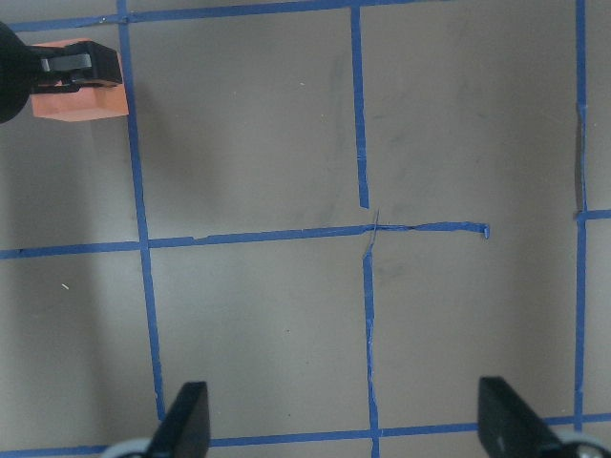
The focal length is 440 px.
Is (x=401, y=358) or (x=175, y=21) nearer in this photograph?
(x=175, y=21)

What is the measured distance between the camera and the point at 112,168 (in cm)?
47.8

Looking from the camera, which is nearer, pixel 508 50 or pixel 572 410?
pixel 508 50

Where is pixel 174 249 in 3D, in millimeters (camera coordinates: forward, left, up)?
(489, 146, -20)

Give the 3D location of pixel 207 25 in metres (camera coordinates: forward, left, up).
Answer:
(0.461, 0.103, 0.214)

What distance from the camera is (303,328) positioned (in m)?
0.500

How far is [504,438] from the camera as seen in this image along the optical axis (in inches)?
4.97

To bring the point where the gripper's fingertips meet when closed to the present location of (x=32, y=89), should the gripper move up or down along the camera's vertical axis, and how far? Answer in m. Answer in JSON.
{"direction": "up", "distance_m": 0.161}

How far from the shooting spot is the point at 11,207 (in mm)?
483

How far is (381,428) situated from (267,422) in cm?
13.2

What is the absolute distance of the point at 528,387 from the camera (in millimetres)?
509

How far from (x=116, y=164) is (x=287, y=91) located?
20.0cm

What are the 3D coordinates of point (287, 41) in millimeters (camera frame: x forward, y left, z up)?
(463, 20, 198)

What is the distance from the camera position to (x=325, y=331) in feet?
1.642

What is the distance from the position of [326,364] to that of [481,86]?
1.142ft

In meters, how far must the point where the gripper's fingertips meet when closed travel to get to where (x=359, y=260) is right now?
0.335

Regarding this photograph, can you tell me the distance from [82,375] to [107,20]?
1.283ft

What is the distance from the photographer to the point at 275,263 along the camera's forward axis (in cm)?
49.1

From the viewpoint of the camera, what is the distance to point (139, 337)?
0.500m

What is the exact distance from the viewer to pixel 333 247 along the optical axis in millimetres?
489

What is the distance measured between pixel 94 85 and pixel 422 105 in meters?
0.317

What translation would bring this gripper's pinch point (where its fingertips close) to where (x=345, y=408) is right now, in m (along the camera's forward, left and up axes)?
(0.351, -0.032, -0.148)

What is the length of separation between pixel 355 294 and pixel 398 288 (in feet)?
0.159

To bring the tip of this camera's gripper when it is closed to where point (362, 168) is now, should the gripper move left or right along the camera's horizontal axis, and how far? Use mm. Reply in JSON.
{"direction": "right", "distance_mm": 48}
